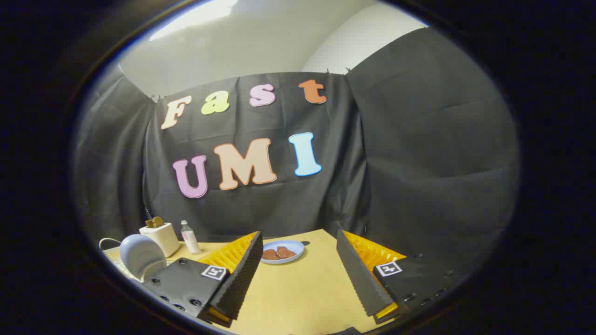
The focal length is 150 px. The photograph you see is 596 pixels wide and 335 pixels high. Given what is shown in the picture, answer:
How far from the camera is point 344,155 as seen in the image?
100.1 cm

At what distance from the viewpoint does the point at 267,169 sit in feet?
3.10

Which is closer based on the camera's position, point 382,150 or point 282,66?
point 382,150

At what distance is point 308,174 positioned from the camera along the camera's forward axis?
96.3 cm

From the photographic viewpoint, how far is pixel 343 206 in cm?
93.0

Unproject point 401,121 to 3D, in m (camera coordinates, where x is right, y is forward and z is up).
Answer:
(0.582, 0.704, 0.346)

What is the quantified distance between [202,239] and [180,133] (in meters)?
0.92

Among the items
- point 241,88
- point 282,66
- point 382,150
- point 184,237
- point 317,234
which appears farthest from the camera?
point 282,66

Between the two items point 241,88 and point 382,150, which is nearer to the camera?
point 382,150

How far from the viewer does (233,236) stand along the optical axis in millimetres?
885

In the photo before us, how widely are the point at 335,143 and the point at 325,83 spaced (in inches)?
27.64

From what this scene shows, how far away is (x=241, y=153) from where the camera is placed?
0.93 meters

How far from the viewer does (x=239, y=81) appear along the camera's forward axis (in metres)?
1.00

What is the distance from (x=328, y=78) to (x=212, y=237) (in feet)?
5.90

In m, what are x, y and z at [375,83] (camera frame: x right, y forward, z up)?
(0.537, 0.835, 0.756)

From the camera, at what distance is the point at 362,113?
3.317ft

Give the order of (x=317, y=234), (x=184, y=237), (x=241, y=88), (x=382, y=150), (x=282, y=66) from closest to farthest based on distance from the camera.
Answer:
(x=184, y=237), (x=317, y=234), (x=382, y=150), (x=241, y=88), (x=282, y=66)

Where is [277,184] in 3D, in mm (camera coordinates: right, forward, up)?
(-151, 943, -84)

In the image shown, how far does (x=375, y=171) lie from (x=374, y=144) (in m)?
0.21

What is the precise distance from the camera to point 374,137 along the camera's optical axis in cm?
92.6

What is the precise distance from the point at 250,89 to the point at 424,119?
4.068 ft

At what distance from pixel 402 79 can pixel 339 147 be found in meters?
0.72

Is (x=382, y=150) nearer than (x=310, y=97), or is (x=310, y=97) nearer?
(x=382, y=150)
